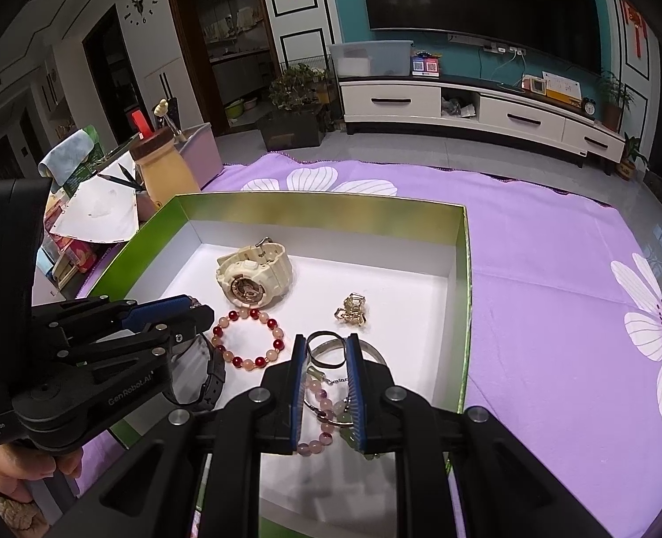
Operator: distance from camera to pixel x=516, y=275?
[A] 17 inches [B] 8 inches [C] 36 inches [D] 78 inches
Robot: B
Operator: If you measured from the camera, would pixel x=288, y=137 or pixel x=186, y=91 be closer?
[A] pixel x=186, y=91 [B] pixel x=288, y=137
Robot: B
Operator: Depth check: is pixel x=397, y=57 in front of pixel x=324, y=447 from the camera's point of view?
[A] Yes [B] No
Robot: B
